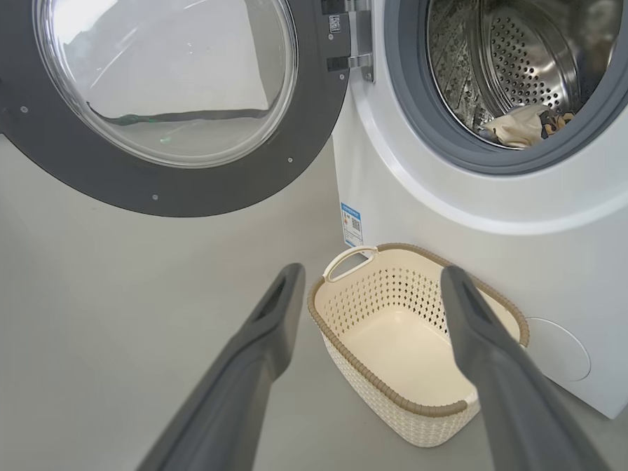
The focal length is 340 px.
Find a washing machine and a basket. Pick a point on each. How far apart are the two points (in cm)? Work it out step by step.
Washing machine: at (538, 167), depth ≈ 39.1 cm
Basket: at (376, 305), depth ≈ 60.7 cm
Gap across the image ≈ 27.6 cm
Depth gap = 60.7 - 39.1 = 21.6 cm
Straight-line distance = sqrt(gap across the image^2 + depth gap^2) = sqrt(27.6^2 + 21.6^2) = 35.0 cm
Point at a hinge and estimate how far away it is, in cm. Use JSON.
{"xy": [336, 5], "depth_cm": 45.3}
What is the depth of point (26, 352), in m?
0.588
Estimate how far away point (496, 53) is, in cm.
65.5
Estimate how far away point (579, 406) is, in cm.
45.0
